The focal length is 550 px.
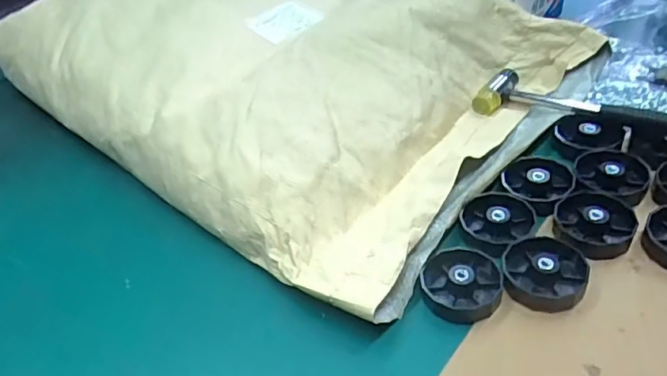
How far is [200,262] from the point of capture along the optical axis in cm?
53.7

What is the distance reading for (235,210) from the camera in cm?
52.3

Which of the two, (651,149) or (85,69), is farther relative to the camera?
(85,69)

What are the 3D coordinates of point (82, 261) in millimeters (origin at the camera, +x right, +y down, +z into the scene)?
(-259, 76, 563)

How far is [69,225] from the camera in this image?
1.942 feet

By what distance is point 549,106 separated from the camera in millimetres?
647

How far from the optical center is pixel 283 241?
1.643 feet

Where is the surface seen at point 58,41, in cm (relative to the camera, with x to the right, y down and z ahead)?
(-35.4, -18.9, 70.5)

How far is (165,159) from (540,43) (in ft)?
1.542

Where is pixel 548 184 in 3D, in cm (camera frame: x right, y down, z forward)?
(21.4, -0.3, 55.6)

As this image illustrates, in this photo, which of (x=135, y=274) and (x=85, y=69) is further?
(x=85, y=69)

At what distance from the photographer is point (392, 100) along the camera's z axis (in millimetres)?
628

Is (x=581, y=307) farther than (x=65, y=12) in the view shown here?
No

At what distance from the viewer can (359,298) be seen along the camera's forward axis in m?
0.443

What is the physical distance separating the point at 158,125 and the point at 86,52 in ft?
0.643

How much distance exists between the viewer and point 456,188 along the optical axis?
0.577m

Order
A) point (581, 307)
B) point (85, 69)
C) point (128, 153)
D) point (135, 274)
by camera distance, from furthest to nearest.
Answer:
1. point (85, 69)
2. point (128, 153)
3. point (135, 274)
4. point (581, 307)

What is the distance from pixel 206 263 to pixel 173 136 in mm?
136

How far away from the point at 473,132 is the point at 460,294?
25.0 centimetres

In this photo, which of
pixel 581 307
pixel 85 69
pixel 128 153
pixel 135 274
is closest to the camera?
pixel 581 307

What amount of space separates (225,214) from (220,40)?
23.9cm

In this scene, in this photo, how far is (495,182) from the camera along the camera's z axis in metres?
0.572

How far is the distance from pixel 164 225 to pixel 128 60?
224 millimetres
